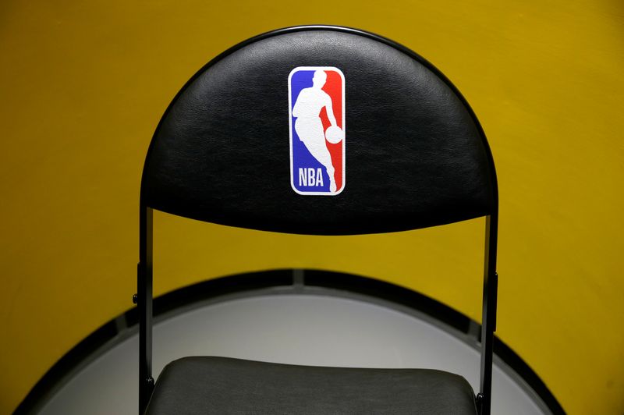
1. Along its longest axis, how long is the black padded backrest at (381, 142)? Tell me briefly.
Around 1.3 feet long.
